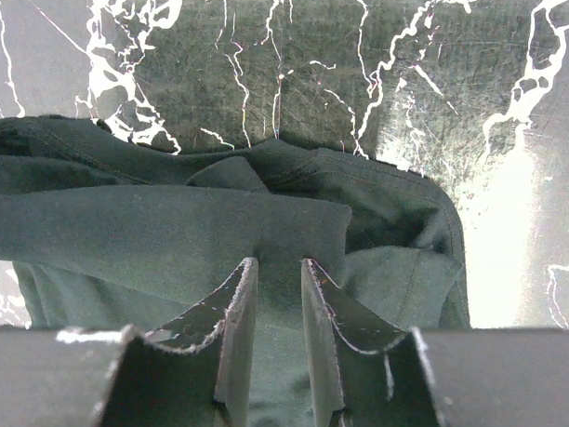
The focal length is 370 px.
distance between the spot at pixel (403, 79) and the spot at pixel (140, 49) (metres): 0.140
depth of the spot at pixel (140, 49) (metres): 0.198
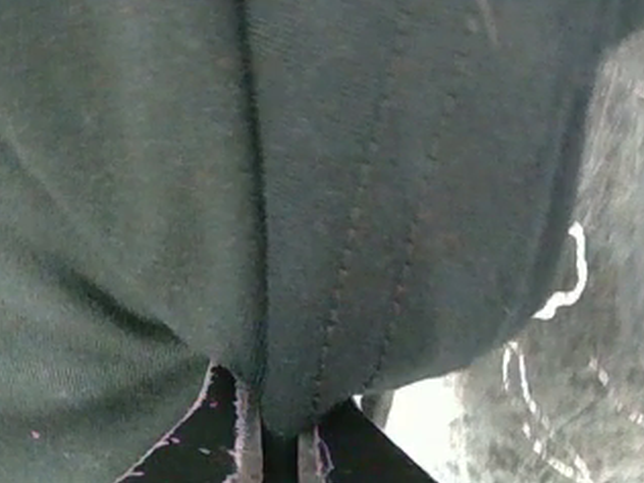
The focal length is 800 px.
distance between the spot at pixel (306, 172) and the spot at pixel (64, 461) (metres): 0.080
depth of the spot at pixel (64, 461) (metres): 0.159
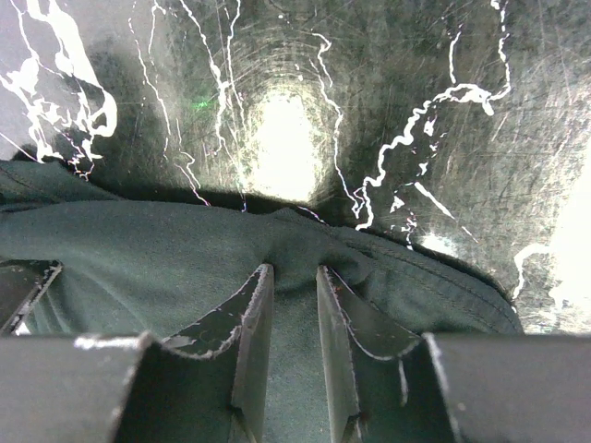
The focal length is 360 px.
distance between the spot at pixel (186, 212) and the spot at pixel (319, 185) (metres): 0.059
depth of the spot at pixel (192, 317) (metres): 0.172
